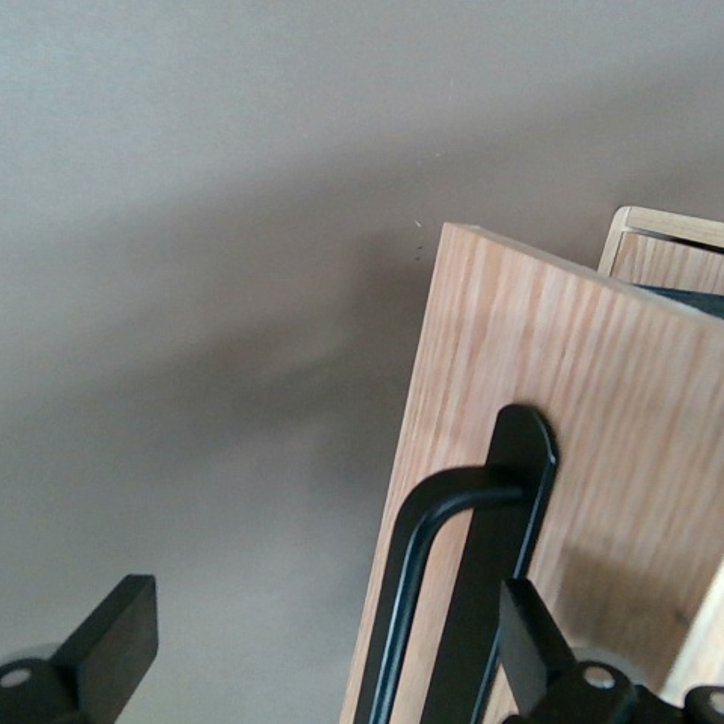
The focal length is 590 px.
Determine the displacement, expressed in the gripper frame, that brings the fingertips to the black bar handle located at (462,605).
right by 43 mm, then down by 29 mm, then forward by 22 mm

